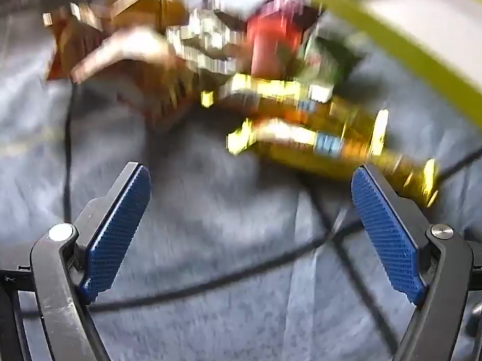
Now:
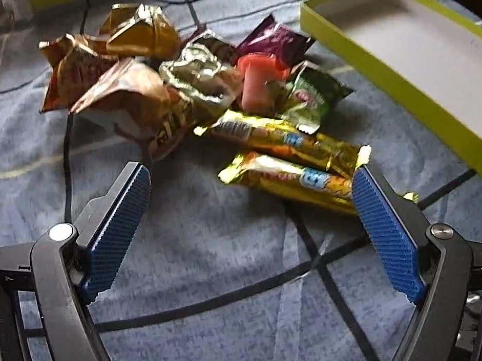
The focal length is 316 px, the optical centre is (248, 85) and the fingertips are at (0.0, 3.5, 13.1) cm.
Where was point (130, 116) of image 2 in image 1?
[134, 83]
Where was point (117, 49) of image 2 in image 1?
[122, 21]
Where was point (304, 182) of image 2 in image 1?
[317, 152]
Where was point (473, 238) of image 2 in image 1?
out of view
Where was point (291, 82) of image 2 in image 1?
[302, 49]
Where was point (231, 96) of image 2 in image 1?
[240, 61]
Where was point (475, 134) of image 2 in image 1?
out of view
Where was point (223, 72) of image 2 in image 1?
[232, 40]
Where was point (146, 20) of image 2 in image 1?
out of view
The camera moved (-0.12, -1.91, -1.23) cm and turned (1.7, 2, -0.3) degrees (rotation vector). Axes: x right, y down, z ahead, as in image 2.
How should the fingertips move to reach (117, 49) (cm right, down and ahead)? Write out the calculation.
Same point in image 1: (122, 21)
Lens distortion: too large to triangulate
Estimated depth ≈ 27.3 cm
Right of the camera ≈ -12.1 cm
Down from the camera ≈ -3.3 cm
From the fingertips = (right, down, depth) - fingertips = (-12.1, -3.3, 27.3) - (0.0, 3.5, 13.1) = (-12.1, -6.8, 14.2) cm
Between the fingers? no
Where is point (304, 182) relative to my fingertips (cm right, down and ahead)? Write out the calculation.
Same point in image 1: (317, 152)
Lens distortion: too large to triangulate
Estimated depth ≈ 19.6 cm
Right of the camera ≈ 3.7 cm
Down from the camera ≈ 6.4 cm
From the fingertips = (right, down, depth) - fingertips = (3.7, 6.4, 19.6) - (0.0, 3.5, 13.1) = (3.7, 2.9, 6.5) cm
Between the fingers? no
